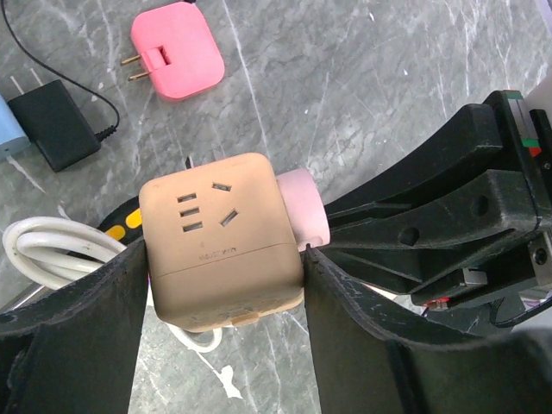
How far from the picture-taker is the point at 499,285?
0.552ft

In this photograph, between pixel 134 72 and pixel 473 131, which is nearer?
pixel 473 131

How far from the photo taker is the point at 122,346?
0.353ft

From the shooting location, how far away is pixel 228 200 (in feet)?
0.438

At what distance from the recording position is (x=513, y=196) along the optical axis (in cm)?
13.4

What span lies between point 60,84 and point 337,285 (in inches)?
8.61

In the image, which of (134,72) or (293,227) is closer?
(293,227)

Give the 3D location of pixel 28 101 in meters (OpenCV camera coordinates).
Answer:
(-0.152, -0.065, 0.215)

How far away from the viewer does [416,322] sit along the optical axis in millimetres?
80

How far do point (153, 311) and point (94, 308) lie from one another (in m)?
0.204

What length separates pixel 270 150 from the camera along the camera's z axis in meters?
0.325

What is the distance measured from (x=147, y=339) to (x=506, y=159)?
0.254m

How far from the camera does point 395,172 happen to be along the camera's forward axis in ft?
0.585

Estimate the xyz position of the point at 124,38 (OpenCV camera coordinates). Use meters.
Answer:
(-0.112, -0.125, 0.267)

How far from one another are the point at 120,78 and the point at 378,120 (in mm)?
247

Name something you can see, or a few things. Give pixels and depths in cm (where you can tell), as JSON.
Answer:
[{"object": "tan cube socket", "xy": [216, 224], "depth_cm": 13.0}, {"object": "coiled cable", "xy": [45, 248]}]

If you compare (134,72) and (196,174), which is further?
(134,72)

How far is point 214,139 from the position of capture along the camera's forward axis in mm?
300
